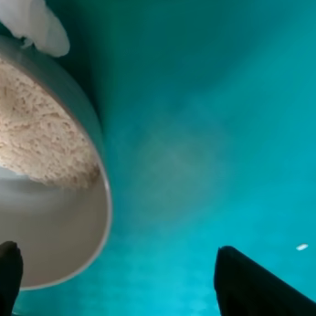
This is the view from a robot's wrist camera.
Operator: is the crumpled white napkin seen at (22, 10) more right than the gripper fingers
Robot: no
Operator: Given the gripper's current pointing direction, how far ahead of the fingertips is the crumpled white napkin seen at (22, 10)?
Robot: 3.1 cm
